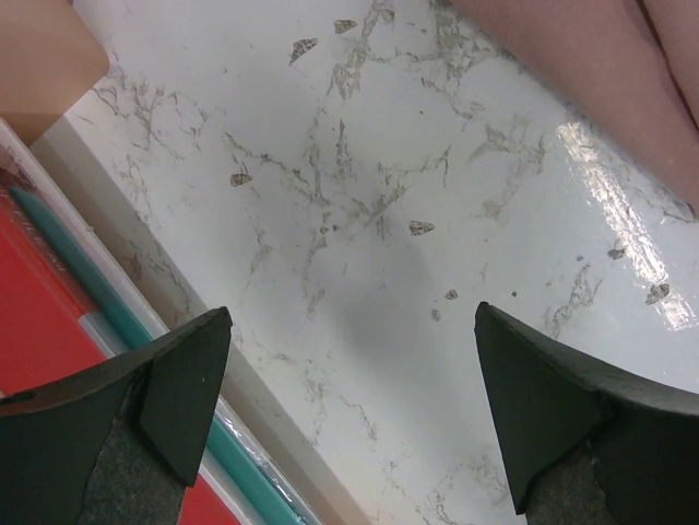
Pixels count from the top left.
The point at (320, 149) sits 7.5 inches from the camera.
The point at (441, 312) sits 7.8 inches from the camera.
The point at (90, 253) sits 7.2 inches from the camera.
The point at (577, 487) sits 3.2 inches from the camera.
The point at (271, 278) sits 8.1 inches from the camera.
